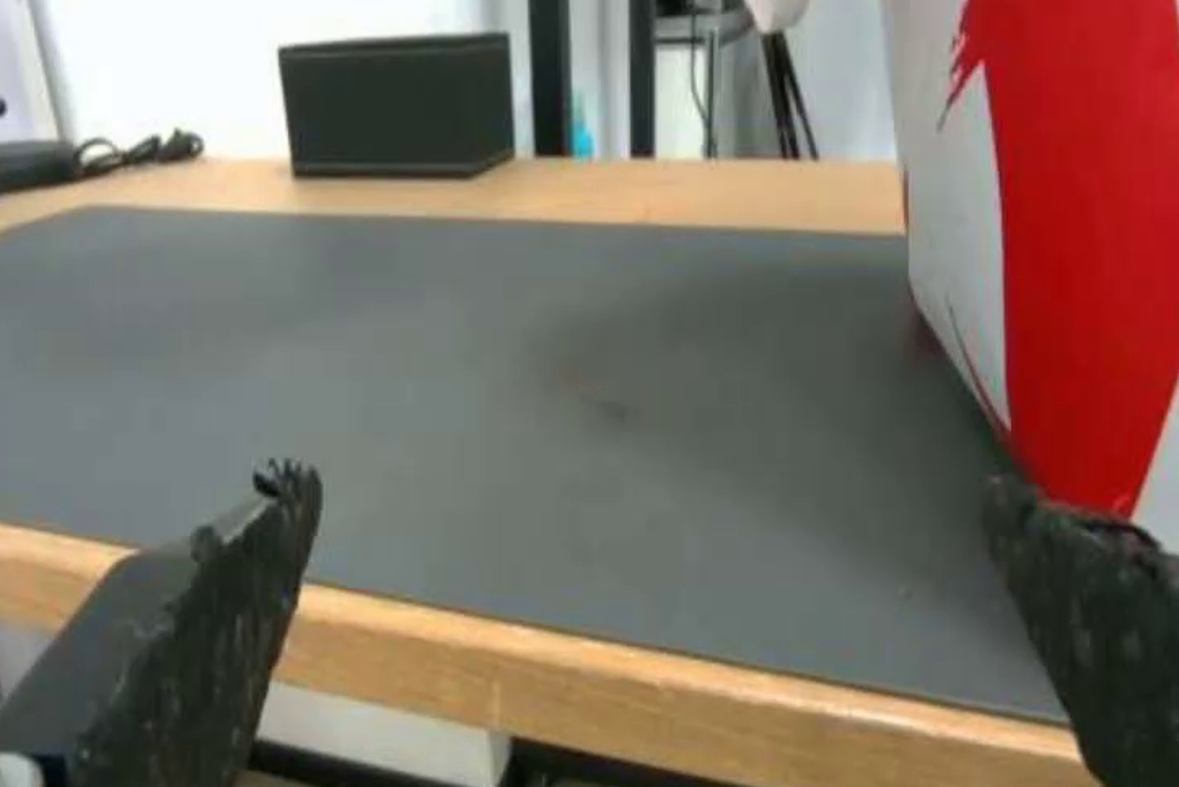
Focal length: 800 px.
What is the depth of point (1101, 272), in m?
0.19
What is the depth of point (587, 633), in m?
0.24
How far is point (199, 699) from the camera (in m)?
0.10
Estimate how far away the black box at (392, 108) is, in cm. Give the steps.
Actual span: about 22.4 cm
Edges: (286, 114), (511, 103)
Span in pixels = sqrt((511 - 286)^2 + (114 - 103)^2) = 225 px
Depth = focal length * actual span / span in pixels = 800 * 22.4 / 225 = 79.6 cm
